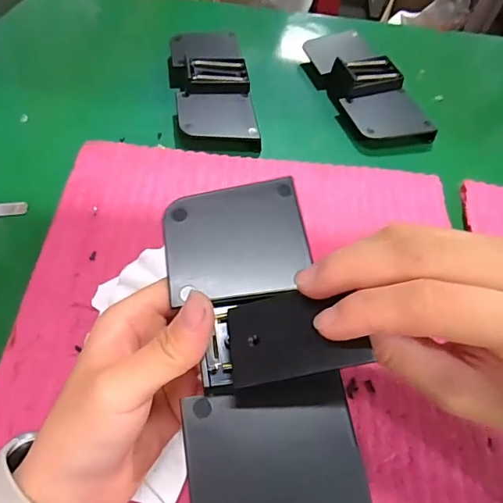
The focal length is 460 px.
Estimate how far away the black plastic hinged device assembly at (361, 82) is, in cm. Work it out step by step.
Endpoints: (327, 35), (404, 145)
Real size ~ 13.5 cm
Size in pixels = sqrt((404 - 327)**2 + (145 - 35)**2) = 134 px
Distance from the camera = focal length * real size / size in pixels = 460 * 13.5 / 134 = 46.3 cm
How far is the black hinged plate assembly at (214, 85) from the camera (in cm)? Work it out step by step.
Endpoints: (205, 31), (221, 152)
Real size ~ 11.9 cm
Size in pixels = sqrt((221 - 205)**2 + (152 - 31)**2) = 122 px
Distance from the camera = focal length * real size / size in pixels = 460 * 11.9 / 122 = 44.9 cm
